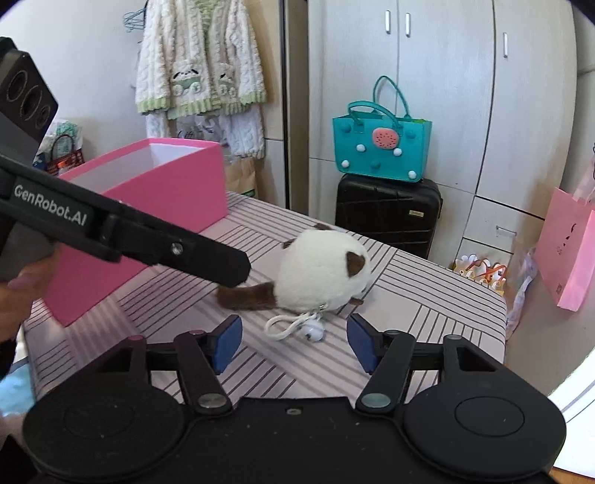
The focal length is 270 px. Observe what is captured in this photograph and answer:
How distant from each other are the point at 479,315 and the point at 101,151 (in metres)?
1.73

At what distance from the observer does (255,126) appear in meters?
1.25

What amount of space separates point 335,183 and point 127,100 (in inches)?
50.23

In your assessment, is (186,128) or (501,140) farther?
(186,128)

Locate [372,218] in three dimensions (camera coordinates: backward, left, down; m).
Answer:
(-0.897, -0.265, -0.134)

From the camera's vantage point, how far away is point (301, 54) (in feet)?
3.50

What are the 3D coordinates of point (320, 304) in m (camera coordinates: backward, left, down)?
(-0.223, -0.022, 0.037)

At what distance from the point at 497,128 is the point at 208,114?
1130mm

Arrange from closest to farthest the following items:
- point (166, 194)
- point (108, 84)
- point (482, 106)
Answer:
point (166, 194), point (482, 106), point (108, 84)

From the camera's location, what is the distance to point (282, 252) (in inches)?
12.90

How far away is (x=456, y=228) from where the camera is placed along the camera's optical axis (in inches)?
38.49

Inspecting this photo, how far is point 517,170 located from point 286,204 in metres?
0.92

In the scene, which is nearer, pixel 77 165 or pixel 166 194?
pixel 166 194

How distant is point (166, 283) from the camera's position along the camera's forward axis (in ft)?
0.93

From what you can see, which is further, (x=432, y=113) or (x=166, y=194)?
(x=432, y=113)

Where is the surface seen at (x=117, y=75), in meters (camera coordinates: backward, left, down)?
(-1.062, 0.977, -1.017)

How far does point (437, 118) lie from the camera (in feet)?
2.62

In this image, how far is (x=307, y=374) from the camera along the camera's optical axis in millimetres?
201

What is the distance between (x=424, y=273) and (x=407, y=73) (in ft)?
2.79

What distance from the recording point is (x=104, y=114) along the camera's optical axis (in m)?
1.12

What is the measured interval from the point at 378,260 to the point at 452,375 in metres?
0.26

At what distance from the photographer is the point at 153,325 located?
0.24m

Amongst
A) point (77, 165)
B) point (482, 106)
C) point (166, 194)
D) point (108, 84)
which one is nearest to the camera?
point (166, 194)
